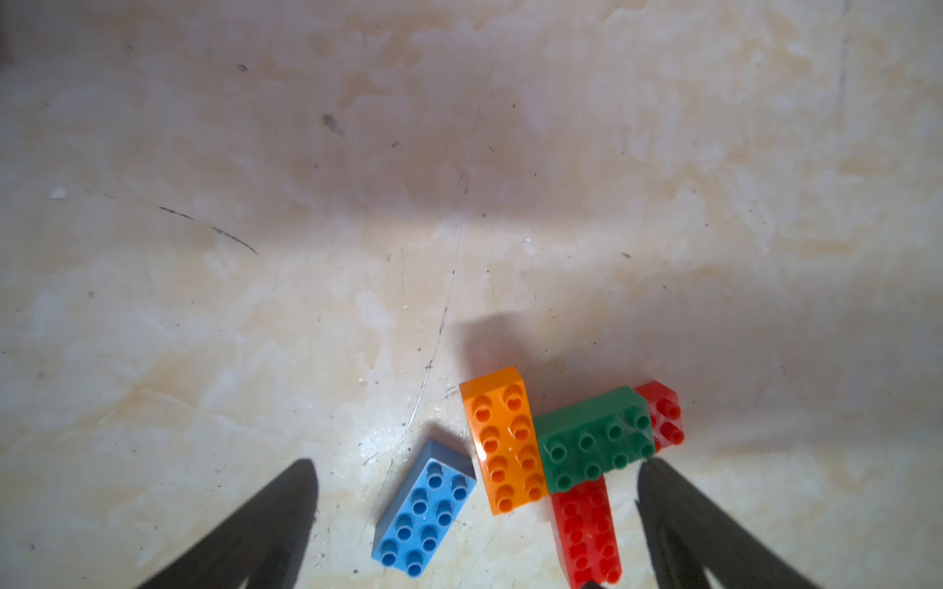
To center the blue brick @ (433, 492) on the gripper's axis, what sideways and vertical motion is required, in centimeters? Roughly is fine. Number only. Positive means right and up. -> (-2, -9)
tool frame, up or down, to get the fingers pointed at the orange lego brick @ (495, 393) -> down
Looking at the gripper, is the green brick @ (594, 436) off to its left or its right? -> right
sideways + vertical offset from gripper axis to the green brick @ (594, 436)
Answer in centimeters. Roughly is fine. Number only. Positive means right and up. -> (+6, -6)
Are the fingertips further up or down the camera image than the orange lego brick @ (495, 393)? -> down
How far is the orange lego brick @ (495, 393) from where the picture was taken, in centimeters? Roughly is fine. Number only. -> 16
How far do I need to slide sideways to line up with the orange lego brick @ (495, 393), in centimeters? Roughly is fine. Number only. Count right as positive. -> +1
